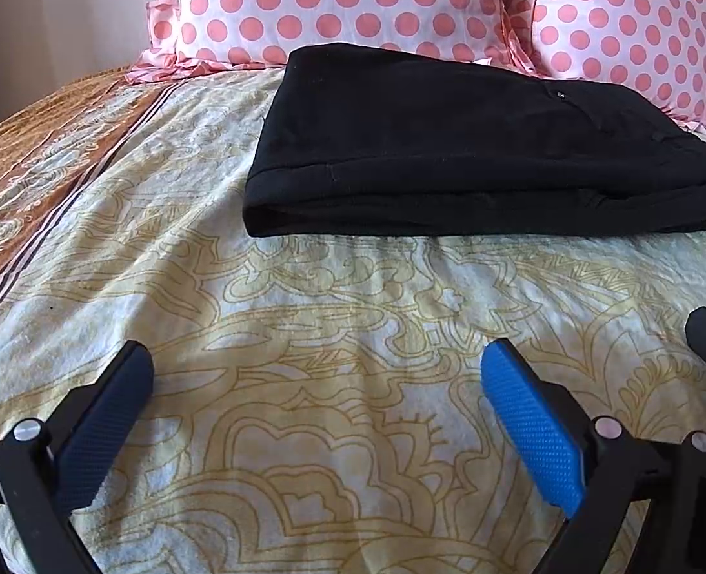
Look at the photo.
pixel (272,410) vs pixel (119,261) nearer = Pixel (272,410).
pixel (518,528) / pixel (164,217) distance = 0.189 m.
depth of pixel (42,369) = 0.102 m.
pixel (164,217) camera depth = 0.174 m.
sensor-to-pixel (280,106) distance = 0.210 m.
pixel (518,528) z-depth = 0.082 m.
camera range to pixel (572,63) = 0.399 m.
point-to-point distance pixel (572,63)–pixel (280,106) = 0.424 m.
